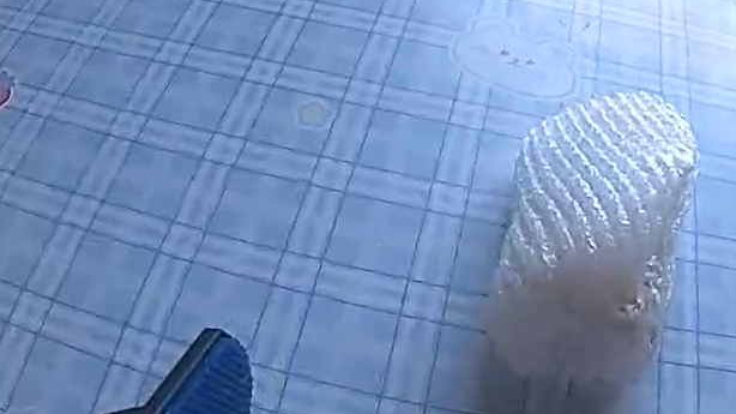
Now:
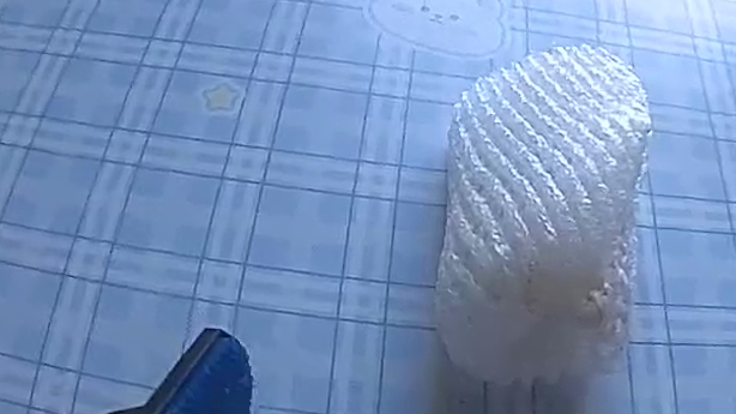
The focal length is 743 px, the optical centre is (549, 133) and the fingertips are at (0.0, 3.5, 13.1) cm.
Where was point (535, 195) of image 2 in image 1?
[582, 215]
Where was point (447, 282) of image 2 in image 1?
[499, 287]
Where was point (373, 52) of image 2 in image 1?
[454, 87]
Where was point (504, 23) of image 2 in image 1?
[574, 70]
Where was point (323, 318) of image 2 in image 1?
[386, 312]
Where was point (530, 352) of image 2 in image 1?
[567, 356]
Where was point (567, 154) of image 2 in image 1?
[614, 182]
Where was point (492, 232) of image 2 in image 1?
[542, 243]
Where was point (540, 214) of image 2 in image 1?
[585, 231]
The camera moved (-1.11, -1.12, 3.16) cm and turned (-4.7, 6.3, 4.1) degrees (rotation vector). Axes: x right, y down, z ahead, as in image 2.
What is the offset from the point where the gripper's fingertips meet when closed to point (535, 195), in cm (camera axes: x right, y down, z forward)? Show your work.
Match in image 1: (582, 215)
Lens distortion: small
Corrected for the turn = (582, 215) rotated by (4.7, -6.3, -4.1) degrees = (504, 154)
Shift in y = 154 - 195 = -41 px
Pixels from centre = 154 - 133 = 21 px
Depth = (focal length * move down - pixels from centre * move ahead) / shift = (743 * (-1.12) - 21 * 3.16) / (-41) = (-832.16 - 66.36) / (-41) = -898.52 / (-41) = 21.9 cm
Right of the camera = (x - centre x) * depth / focal length = (535 - 549) * 21.9 / 743 = -0.4 cm
Down from the camera = (y - centre y) * depth / focal length = (195 - 133) * 21.9 / 743 = 1.8 cm
From the fingertips = (right, down, depth) - fingertips = (-0.4, 1.8, 21.9) - (0.0, 3.5, 13.1) = (-0.4, -1.7, 8.8) cm
Between the fingers? no
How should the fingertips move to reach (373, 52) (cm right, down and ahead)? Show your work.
Match in image 1: (454, 87)
Lens distortion: too large to triangulate
Depth ~ 31.6 cm
Right of the camera ~ -7.7 cm
Down from the camera ~ -3.5 cm
From the fingertips = (right, down, depth) - fingertips = (-7.7, -3.5, 31.6) - (0.0, 3.5, 13.1) = (-7.7, -7.0, 18.5) cm
Between the fingers? no
